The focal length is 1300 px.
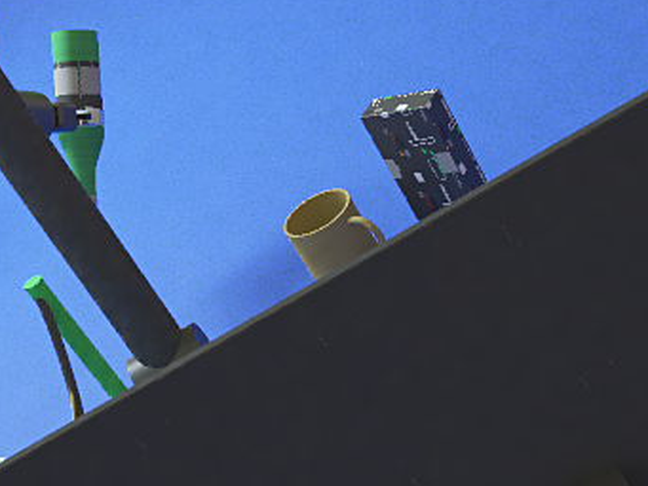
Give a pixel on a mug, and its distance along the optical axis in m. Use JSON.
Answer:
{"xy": [331, 238], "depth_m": 1.567}

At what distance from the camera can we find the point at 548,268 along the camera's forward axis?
0.68 m

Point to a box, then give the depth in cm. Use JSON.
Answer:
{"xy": [422, 149], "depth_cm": 152.6}

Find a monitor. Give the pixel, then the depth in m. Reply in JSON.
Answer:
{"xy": [525, 401], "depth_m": 0.711}

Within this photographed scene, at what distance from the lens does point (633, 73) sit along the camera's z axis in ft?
5.53

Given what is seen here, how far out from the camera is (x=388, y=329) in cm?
67.4

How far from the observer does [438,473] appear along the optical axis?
28.40 inches

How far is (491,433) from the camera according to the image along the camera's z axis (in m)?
0.72

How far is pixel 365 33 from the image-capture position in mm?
2247

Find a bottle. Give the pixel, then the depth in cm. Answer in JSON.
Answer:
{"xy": [84, 95], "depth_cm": 169.7}
